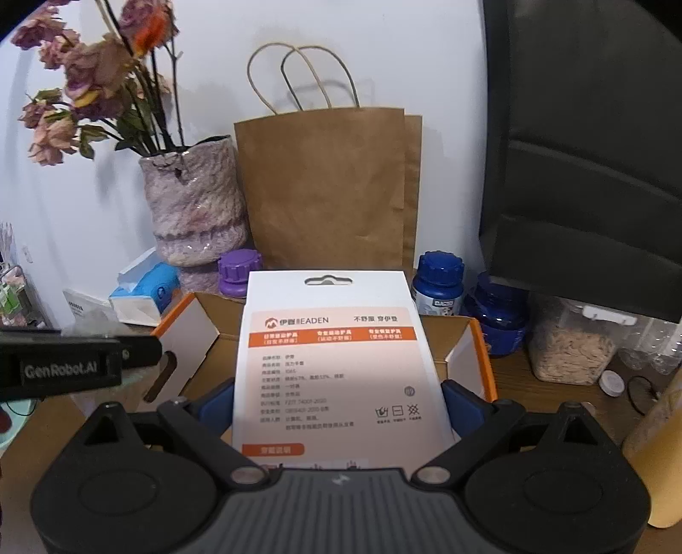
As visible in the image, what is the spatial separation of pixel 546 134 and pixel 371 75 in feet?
0.673

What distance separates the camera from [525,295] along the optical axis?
32.1cm

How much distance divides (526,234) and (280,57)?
0.341 metres

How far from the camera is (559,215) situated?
0.683 feet

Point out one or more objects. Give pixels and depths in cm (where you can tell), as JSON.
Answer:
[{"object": "yellow flask", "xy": [657, 460]}, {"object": "black bag", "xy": [588, 149], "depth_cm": 17.1}, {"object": "seed jar", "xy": [571, 341], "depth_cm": 27.3}]

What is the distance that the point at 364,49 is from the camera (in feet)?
0.869

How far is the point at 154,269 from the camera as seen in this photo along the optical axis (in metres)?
0.427

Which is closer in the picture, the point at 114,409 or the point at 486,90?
the point at 114,409

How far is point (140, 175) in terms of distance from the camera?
1.498 feet

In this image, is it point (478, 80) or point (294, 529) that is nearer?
point (294, 529)

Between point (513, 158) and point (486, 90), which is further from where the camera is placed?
point (486, 90)

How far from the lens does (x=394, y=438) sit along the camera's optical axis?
0.112m

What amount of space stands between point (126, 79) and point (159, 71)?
18.5 cm

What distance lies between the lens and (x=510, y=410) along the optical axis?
82mm

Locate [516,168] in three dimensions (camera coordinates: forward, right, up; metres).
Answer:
(0.204, 0.137, 0.110)

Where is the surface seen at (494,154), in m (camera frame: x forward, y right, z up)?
(0.251, 0.145, 0.146)

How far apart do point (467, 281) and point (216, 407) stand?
35.5 centimetres

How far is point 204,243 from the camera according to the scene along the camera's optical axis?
1.145ft
